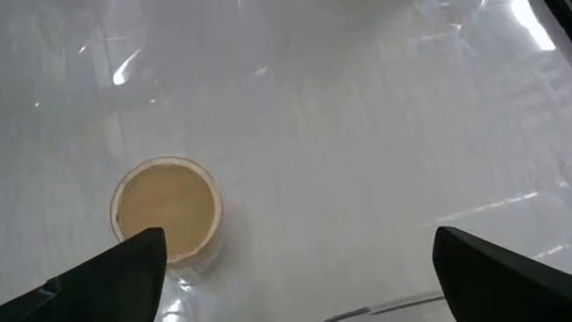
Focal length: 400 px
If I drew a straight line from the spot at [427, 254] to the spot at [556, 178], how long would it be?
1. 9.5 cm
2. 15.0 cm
2. 15.0 cm

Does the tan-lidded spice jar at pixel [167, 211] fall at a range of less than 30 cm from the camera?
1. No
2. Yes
2. Yes

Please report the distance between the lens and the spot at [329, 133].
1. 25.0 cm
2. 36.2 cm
2. 36.2 cm

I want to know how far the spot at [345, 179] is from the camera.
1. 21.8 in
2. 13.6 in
2. 13.6 in

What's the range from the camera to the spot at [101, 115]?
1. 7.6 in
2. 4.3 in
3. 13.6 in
3. 13.6 in

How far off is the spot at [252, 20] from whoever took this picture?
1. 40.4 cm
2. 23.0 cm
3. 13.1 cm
1. 40.4 cm

